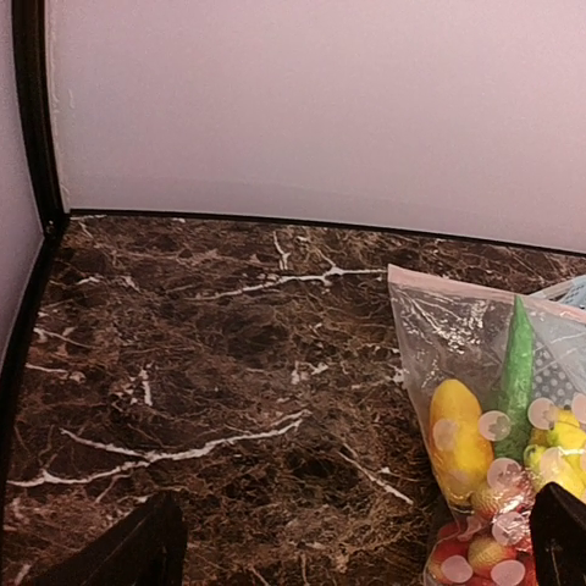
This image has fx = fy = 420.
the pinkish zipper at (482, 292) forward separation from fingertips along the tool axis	29 cm
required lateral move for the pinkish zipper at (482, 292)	right
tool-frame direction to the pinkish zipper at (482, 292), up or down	down
